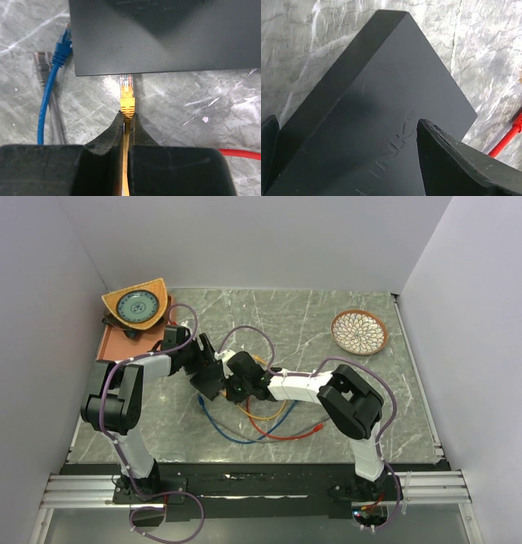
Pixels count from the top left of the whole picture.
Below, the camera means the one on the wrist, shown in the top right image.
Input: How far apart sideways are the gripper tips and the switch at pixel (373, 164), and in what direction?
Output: Around 15 millimetres to the right.
